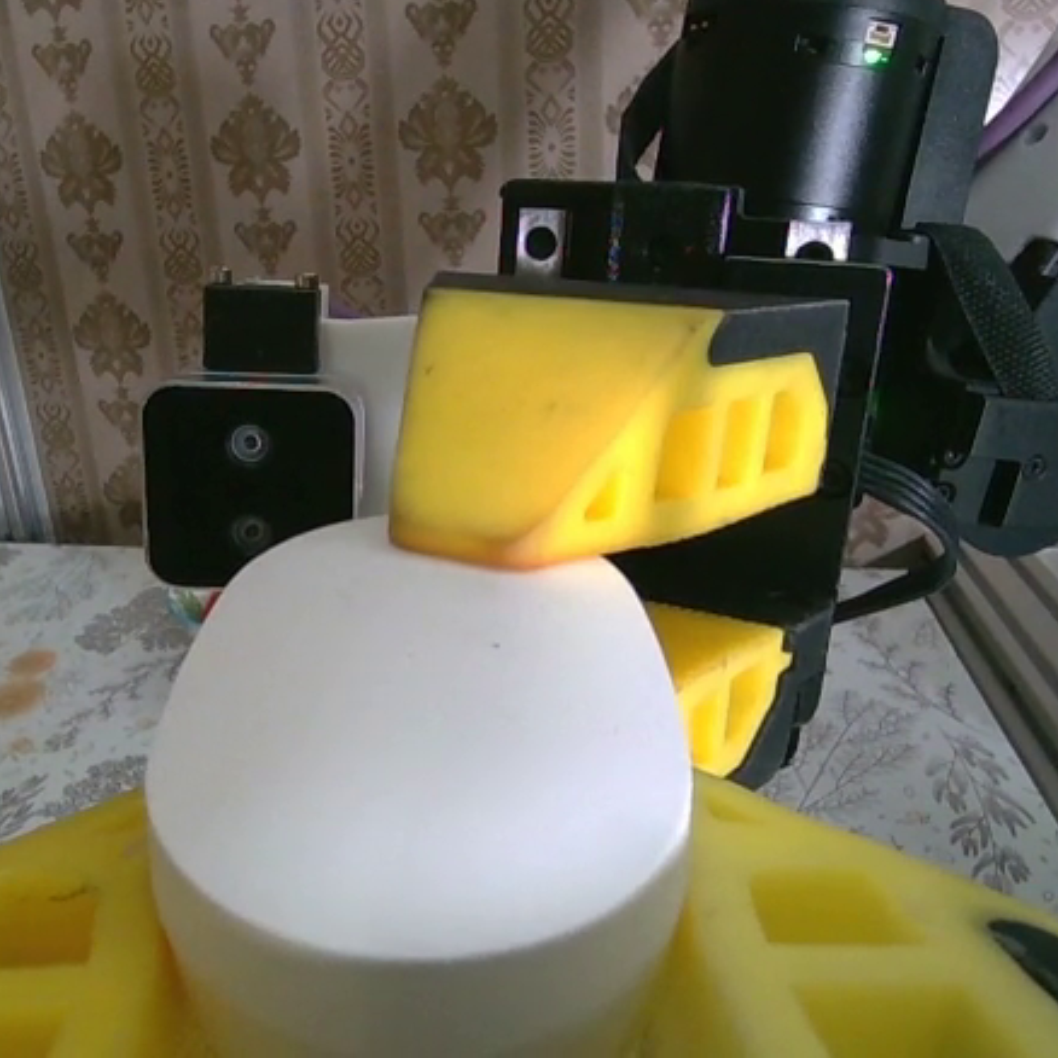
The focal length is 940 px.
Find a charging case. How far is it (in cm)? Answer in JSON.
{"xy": [421, 779], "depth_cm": 6.3}
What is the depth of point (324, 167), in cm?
67.1
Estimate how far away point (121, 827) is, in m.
0.08
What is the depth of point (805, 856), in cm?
6.9
